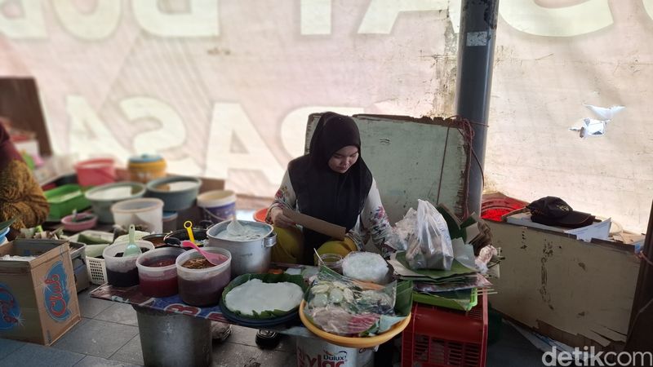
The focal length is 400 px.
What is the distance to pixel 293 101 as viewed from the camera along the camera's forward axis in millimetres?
3533

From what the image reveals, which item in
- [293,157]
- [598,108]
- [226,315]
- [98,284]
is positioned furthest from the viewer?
[293,157]

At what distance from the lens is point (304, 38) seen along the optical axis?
330cm

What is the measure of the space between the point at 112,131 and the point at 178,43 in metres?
1.44

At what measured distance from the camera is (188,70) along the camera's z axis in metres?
3.85

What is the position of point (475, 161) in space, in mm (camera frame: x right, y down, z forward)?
(976, -142, 2619)

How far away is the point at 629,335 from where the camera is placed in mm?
2080

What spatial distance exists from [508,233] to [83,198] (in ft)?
13.5

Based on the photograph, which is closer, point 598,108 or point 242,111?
point 598,108

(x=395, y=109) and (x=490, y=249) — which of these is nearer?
(x=490, y=249)

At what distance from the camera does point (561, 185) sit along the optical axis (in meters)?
2.71

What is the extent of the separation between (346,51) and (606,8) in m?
1.71

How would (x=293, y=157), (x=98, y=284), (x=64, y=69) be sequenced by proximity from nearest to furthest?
(x=98, y=284)
(x=293, y=157)
(x=64, y=69)

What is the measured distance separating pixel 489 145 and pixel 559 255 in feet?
2.90

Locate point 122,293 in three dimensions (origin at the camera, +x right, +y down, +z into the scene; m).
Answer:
(-0.95, 0.51, 1.87)

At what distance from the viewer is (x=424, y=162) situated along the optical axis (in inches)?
105

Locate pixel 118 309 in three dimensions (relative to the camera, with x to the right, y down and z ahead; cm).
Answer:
(-144, 87, 276)

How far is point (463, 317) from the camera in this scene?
1.73 metres

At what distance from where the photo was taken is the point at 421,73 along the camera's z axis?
2.89 meters

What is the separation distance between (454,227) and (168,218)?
2.84 m

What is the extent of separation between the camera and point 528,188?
2.82 meters

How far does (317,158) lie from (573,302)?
170 centimetres

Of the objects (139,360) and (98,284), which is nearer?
(139,360)
